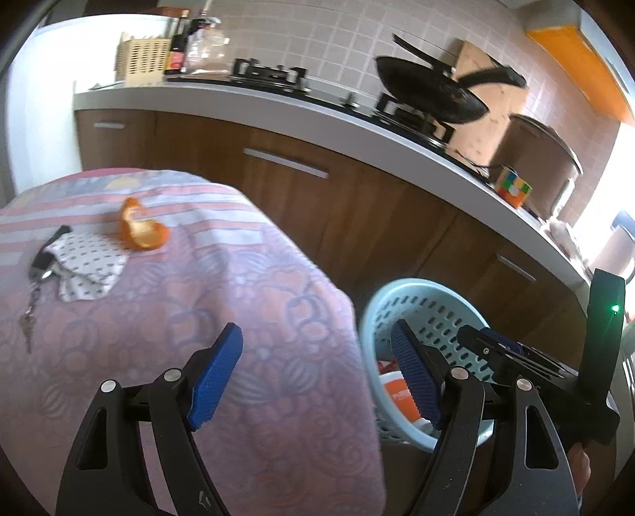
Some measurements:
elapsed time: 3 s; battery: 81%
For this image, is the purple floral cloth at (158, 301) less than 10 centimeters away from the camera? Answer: No
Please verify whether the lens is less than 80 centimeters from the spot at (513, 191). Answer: Yes
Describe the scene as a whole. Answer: This is a kitchen with a curved counter above wooden cabinets, with a stove, dark cookware and bottles on top. In front is a surface covered by a patterned cloth holding a piece of orange peel and a set of keys, with a light blue perforated basket on its right. Black gripper fingers with blue pads are in the foreground.
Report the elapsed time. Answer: 3 s
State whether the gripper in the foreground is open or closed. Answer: It is open.
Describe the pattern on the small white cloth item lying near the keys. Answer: It has small dark dots on a white background.
